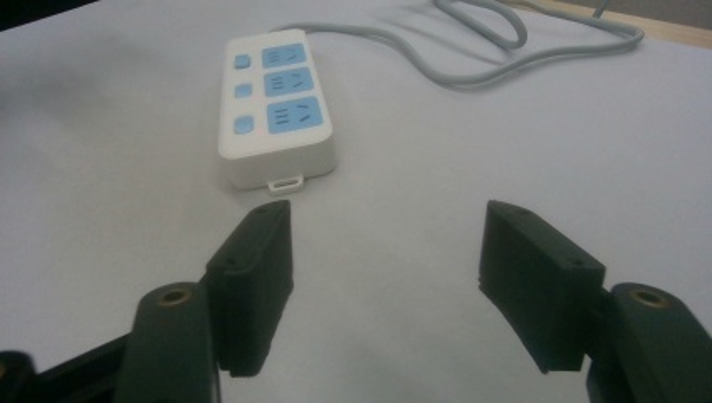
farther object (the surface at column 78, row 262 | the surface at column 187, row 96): the surface at column 187, row 96
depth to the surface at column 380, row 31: 36.1 cm
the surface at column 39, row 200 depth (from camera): 24.2 cm
